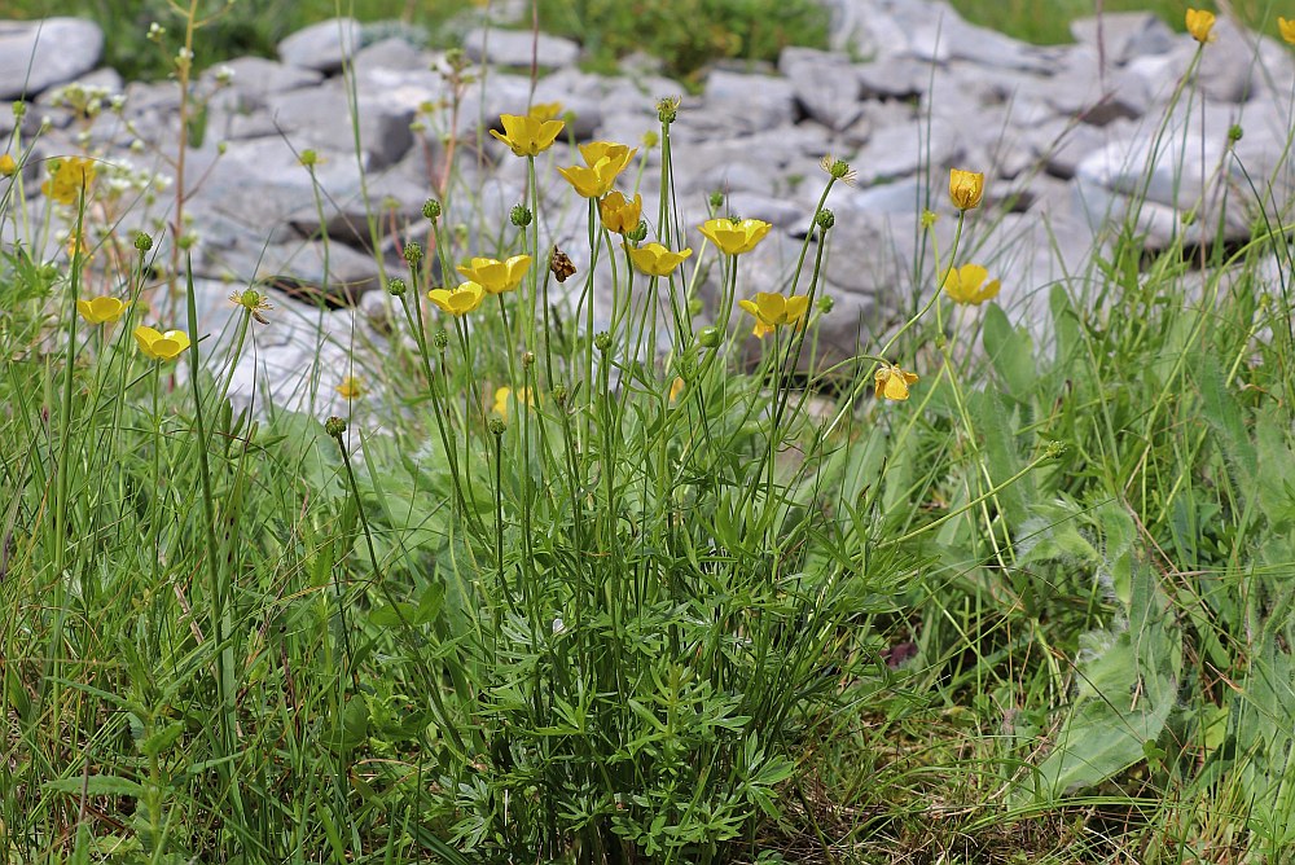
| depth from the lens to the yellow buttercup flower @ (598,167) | 81.6 cm |
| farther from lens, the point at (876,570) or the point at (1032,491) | the point at (1032,491) |
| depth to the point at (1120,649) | 95.5 cm |
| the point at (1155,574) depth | 96.6 cm |
